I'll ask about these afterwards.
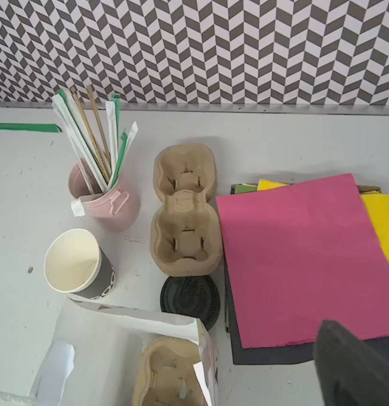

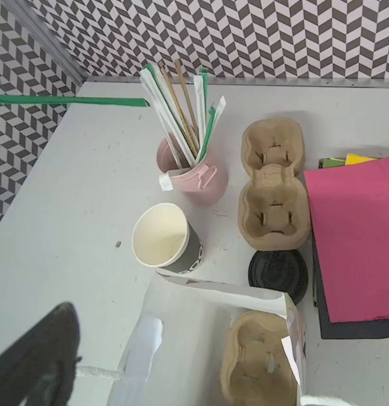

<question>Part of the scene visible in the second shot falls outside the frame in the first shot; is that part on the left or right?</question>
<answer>Left.</answer>
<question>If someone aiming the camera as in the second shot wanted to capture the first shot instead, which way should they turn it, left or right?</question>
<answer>Right.</answer>
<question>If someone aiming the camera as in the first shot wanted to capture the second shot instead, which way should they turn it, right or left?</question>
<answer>Left.</answer>
